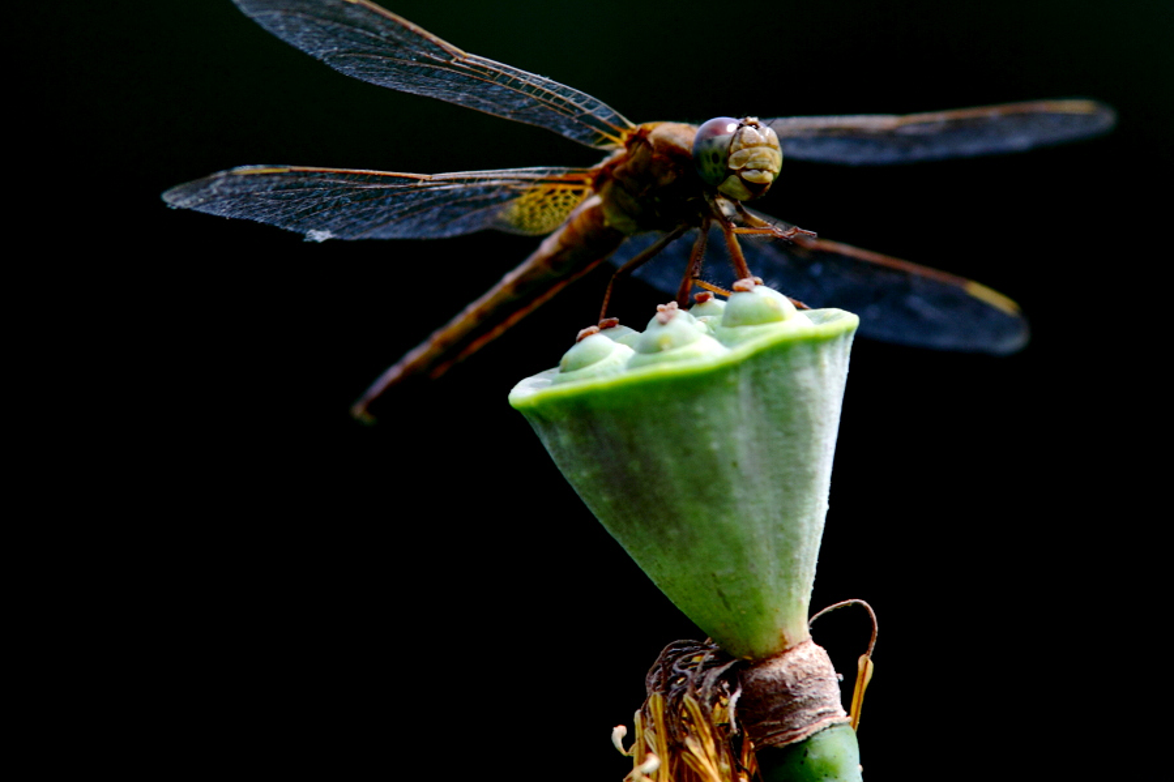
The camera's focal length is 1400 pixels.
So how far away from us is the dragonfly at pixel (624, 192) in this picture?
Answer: 9.2 cm.
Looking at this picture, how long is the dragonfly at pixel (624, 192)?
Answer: 6.5 cm.
